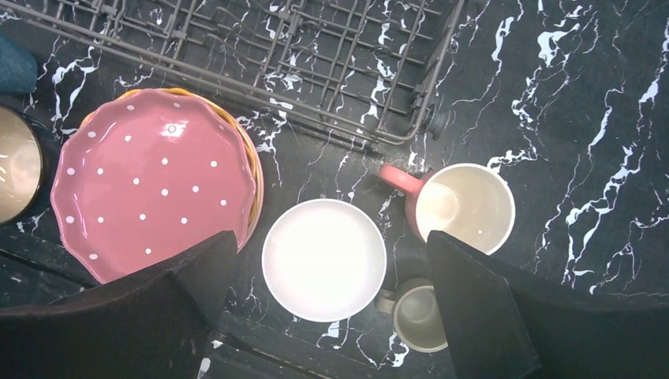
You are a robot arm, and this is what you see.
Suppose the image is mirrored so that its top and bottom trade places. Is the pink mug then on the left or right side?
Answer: right
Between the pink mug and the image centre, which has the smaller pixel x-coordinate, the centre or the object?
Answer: the centre
